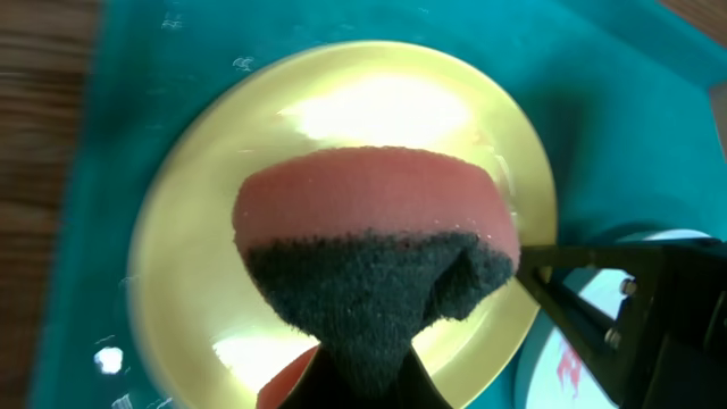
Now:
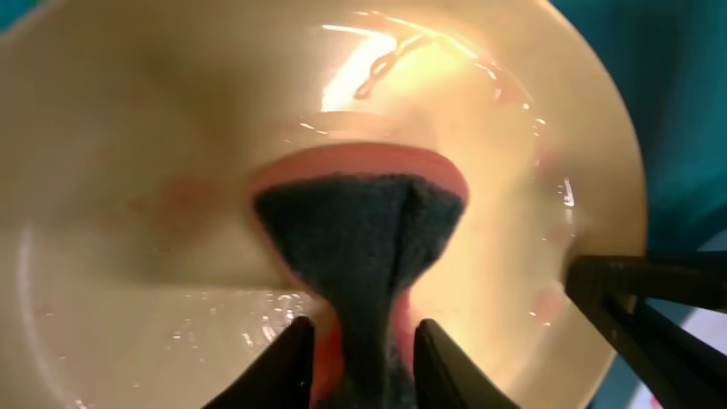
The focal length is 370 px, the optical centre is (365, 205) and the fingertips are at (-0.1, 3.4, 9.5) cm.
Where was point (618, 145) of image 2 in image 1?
[541, 177]
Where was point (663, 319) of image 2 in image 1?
[568, 290]
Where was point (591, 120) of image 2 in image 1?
[523, 162]
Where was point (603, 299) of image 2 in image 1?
[532, 271]
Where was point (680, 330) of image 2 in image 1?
[577, 296]
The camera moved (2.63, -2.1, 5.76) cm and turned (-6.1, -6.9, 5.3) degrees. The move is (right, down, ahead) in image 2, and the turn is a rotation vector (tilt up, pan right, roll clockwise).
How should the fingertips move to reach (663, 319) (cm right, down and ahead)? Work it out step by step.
Match in image 1: (568, 290)
Lens distortion: small
Corrected for the turn = (568, 290) rotated by (6.1, 6.9, -5.3) degrees = (632, 232)
Parallax in y = 232 - 319 = -87 px
Pixels from centre = 232 - 205 = 27 px
Depth = (focal length × move down - pixels from centre × move ahead) / parallax = (370 × (-2.1) - 27 × 5.76) / (-87) = (-777 - 155.52) / (-87) = -932.52 / (-87) = 10.7 cm
Right of the camera ≈ 8.8 cm
Down from the camera ≈ 3.3 cm
Offset = (right, down, depth) - fingertips = (8.8, 3.3, 10.7) - (-0.1, 3.4, 9.5) = (8.9, -0.1, 1.2) cm
Between the fingers? no
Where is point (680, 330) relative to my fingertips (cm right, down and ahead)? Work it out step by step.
Match in image 1: (577, 296)
Lens distortion: small
Corrected for the turn = (577, 296) rotated by (6.1, 6.9, -5.3) degrees = (643, 238)
Parallax in y = 238 - 330 = -92 px
Pixels from centre = 238 - 205 = 33 px
Depth = (focal length × move down - pixels from centre × move ahead) / parallax = (370 × (-2.1) - 33 × 5.76) / (-92) = (-777 - 190.08) / (-92) = -967.08 / (-92) = 10.5 cm
Right of the camera ≈ 9.1 cm
Down from the camera ≈ 3.6 cm
Offset = (right, down, depth) - fingertips = (9.1, 3.6, 10.5) - (-0.1, 3.4, 9.5) = (9.2, 0.2, 1.0) cm
Between the fingers? no
